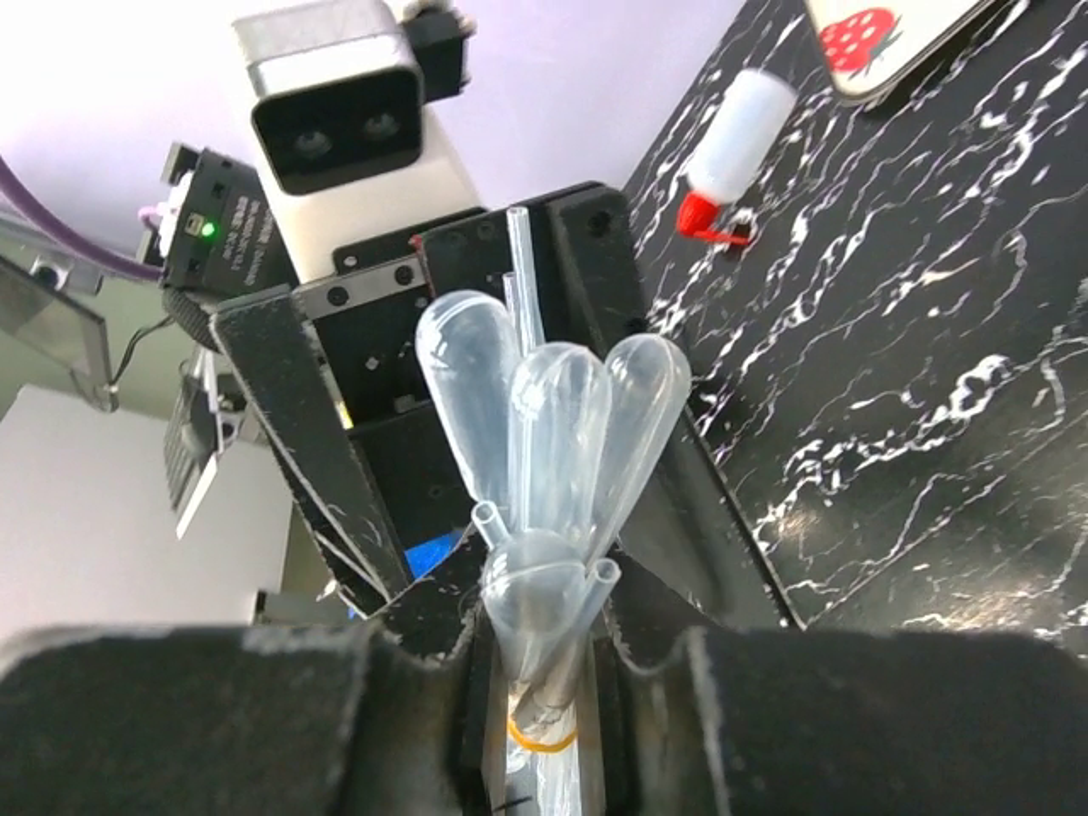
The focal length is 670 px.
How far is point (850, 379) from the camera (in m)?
0.468
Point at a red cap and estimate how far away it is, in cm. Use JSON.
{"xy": [697, 213], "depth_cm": 62.8}
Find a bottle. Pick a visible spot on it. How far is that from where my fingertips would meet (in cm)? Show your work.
Where the fingertips would meet: at (542, 502), depth ≈ 14.9 cm
Bottle: at (757, 102), depth ≈ 58.3 cm
Forward = object depth − fingertip depth = 58.3 − 14.9 = 43.4 cm
Right of the fingertips ≈ 18.4 cm
Down from the fingertips ≈ -29.5 cm
Straight-line distance = √(forward² + right² + down²) = √(43.4² + 18.4² + (-29.5)²) = 55.6 cm
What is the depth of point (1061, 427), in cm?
34.6
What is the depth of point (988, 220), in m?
0.414
